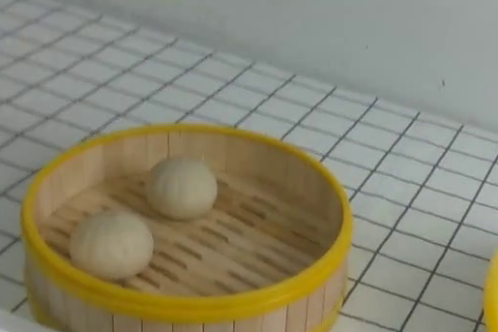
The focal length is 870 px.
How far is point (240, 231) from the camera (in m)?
0.647
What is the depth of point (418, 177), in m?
0.798
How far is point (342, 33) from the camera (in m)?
0.889
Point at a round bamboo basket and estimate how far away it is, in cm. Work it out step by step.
Location: (228, 308)
Opposite edges: (29, 188), (341, 297)
Apparent span = sqrt((341 - 29)^2 + (297 - 188)^2) = 330 px
Actual span ≈ 22.0 cm
Distance from the camera = focal length * actual span / apparent span = 870 * 22.0 / 330 = 58.0 cm
